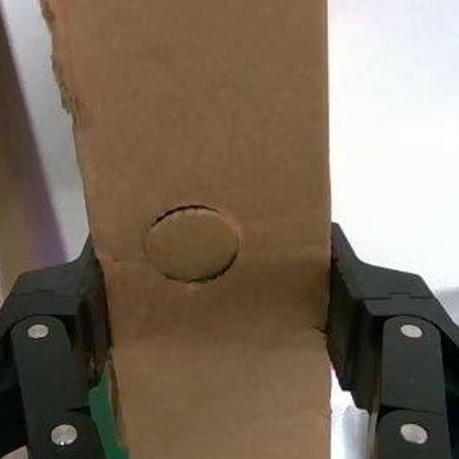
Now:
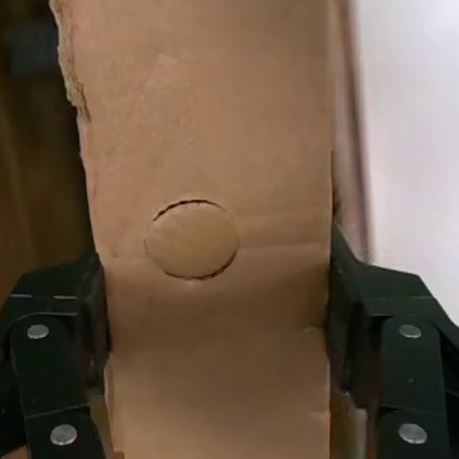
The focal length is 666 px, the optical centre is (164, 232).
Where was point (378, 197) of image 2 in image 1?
[62, 154]
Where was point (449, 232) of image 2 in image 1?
hidden
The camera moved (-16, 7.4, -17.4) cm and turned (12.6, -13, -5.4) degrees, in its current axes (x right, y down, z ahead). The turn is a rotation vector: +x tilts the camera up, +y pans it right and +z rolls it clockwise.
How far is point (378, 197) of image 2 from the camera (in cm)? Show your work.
In image 1: (62, 154)
Lens distortion: small
With the camera's turn undone = (62, 154) rotated by (-12.6, 13, 5.4) degrees = (215, 299)
Shift in x = 215 - 378 = -163 px
Pixels from centre = 215 - 164 = 51 px
Depth = (focal length * move right - pixels from centre * move ahead) / shift = (666 * (-16) - 51 * (-17.4)) / (-163) = (-10656 - (-887.4)) / (-163) = -9768.6 / (-163) = 59.9 cm
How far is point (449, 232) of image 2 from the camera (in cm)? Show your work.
In image 1: hidden, so can't triangulate
Depth ~ 58.8 cm
